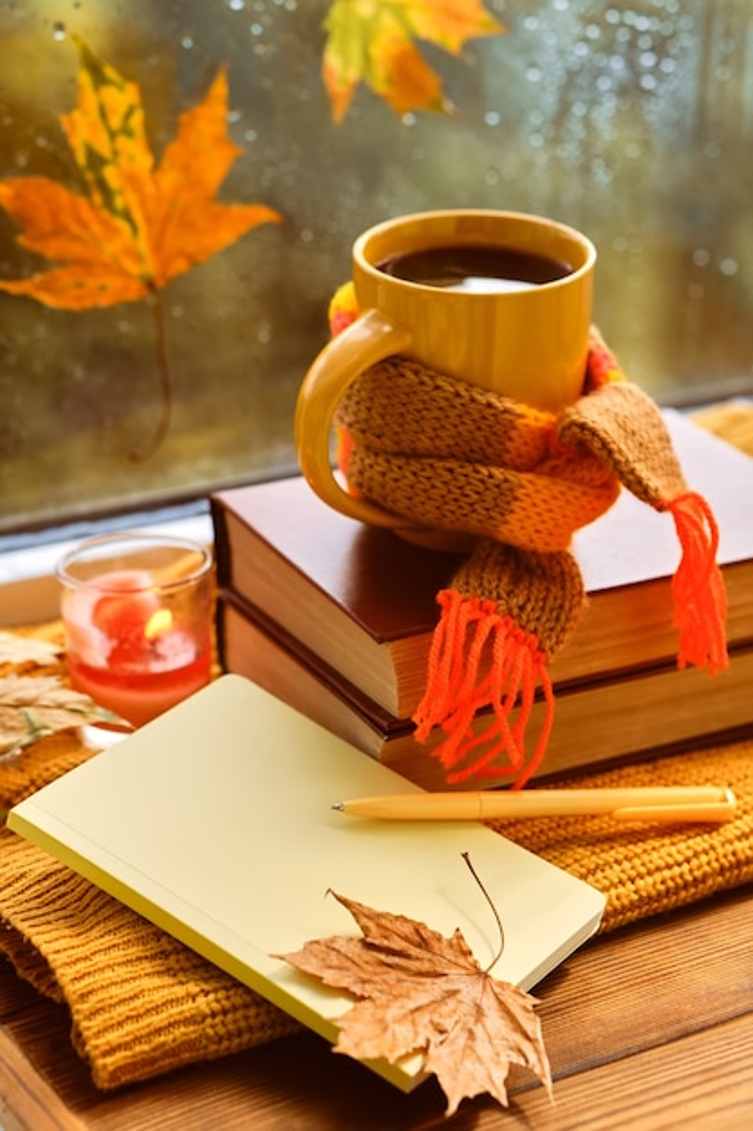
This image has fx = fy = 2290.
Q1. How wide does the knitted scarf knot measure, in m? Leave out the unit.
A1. 0.114

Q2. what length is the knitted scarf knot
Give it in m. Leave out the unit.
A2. 0.174

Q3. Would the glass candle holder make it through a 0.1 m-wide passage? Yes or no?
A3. yes

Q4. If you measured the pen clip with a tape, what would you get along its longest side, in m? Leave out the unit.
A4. 0.043

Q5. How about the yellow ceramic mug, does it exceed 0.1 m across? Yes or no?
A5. no

